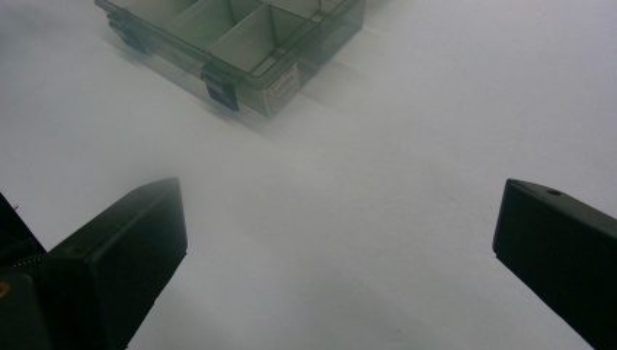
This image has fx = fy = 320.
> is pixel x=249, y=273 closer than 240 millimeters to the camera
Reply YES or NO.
YES
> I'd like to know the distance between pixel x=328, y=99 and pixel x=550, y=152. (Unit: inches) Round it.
6 inches
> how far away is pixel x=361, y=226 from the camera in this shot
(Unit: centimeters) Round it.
19 centimeters
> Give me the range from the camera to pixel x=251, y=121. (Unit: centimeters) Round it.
23 centimeters
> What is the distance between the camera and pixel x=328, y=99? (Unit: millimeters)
237 millimeters
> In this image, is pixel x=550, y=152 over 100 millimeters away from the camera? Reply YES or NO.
YES
